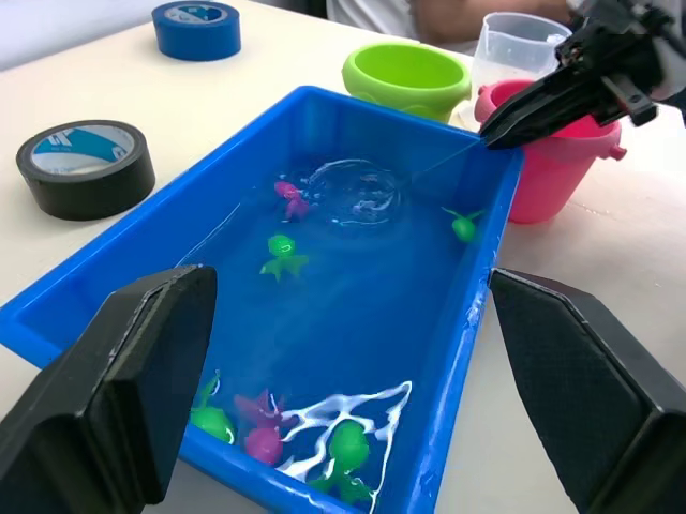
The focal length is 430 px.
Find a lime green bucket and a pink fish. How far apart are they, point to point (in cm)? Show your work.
Lime green bucket: at (415, 79), depth ≈ 41.7 cm
Pink fish: at (298, 208), depth ≈ 33.4 cm
Offset in the image plane ≈ 17.4 cm
Depth offset = 41.7 - 33.4 = 8.3 cm
Distance = √(offset in the image plane² + depth offset²) = √(17.4² + 8.3²) = 19.3 cm
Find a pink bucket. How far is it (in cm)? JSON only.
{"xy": [558, 160], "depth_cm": 30.0}
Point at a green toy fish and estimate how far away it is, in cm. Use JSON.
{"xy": [282, 246], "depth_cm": 29.7}
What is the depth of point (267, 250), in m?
0.298
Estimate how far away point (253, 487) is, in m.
0.132
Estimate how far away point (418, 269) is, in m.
0.299
